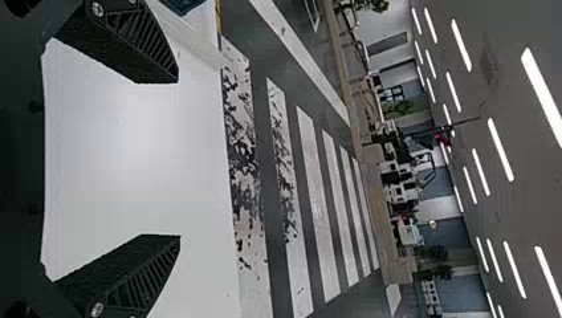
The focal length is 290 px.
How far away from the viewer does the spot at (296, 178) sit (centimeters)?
299.3 cm from the camera.
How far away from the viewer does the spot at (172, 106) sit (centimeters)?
54.0 cm from the camera.
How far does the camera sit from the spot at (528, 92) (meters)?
It's 3.733 m away.
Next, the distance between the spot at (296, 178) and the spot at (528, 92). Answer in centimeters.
Roughly 333.0 cm.
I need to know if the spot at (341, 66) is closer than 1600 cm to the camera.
Yep.
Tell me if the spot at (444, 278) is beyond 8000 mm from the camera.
Yep.
